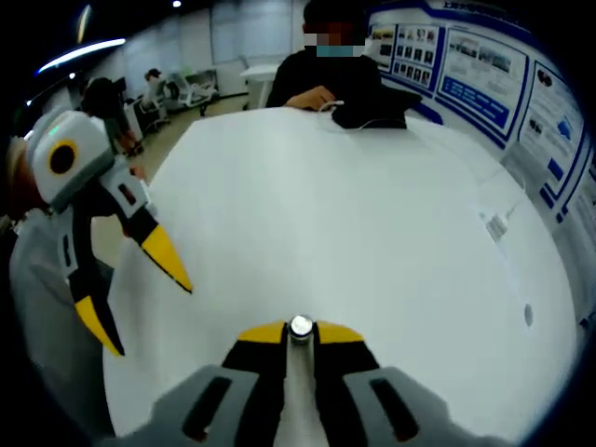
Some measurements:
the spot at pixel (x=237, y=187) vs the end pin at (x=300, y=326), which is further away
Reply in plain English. The spot at pixel (x=237, y=187) is more distant.
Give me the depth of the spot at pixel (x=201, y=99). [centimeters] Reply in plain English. Its depth is about 178.2 cm.
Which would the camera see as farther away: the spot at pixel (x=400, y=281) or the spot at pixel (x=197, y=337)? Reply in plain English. That would be the spot at pixel (x=400, y=281).
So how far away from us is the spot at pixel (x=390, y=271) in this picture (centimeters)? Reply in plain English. Around 18.5 cm.
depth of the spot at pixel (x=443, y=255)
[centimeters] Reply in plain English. About 19.7 cm from the camera.
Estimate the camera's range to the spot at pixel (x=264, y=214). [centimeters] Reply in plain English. Roughly 22.9 cm from the viewpoint.
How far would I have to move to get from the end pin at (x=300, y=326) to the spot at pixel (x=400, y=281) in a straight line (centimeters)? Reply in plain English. That's roughly 12.4 cm.
